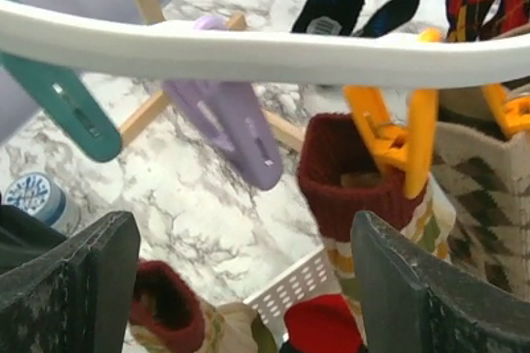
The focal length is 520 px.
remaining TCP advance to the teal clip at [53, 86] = 4.2cm
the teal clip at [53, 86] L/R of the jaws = Left
